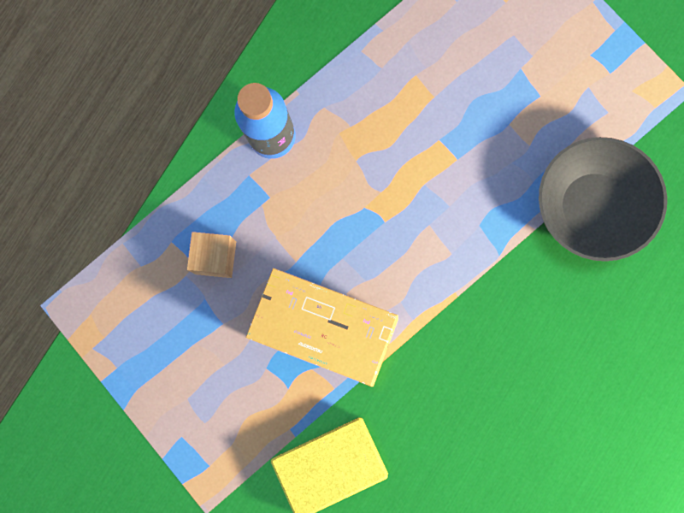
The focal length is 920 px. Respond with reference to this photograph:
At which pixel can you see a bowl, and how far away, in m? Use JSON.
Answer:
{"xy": [603, 198], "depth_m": 0.900}

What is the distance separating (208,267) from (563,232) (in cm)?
34.6

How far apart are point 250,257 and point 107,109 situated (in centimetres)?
78.1

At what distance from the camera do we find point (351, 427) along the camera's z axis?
2.814 ft

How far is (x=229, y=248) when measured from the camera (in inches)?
34.98

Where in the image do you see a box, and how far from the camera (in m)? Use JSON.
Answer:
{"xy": [322, 327], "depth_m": 0.831}

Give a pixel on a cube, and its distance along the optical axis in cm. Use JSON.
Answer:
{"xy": [211, 255], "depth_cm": 88.1}

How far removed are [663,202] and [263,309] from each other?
388mm

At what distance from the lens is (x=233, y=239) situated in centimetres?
90.6

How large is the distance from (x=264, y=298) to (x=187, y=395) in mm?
142

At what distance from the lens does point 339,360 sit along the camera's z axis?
2.709ft

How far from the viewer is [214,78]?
1.581 m

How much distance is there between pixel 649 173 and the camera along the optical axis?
0.877 m

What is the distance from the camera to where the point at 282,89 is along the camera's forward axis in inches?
37.06

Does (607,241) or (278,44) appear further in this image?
(278,44)

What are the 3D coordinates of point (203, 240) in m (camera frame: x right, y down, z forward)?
(-0.133, -0.015, 0.884)

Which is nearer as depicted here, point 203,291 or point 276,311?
point 276,311

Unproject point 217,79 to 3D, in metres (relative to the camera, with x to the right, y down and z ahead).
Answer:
(-0.215, -0.305, 1.581)

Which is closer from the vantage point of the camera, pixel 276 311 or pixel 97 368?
pixel 276 311

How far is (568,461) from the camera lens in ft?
2.859

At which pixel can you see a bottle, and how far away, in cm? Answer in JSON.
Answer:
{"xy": [264, 120], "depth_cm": 83.2}
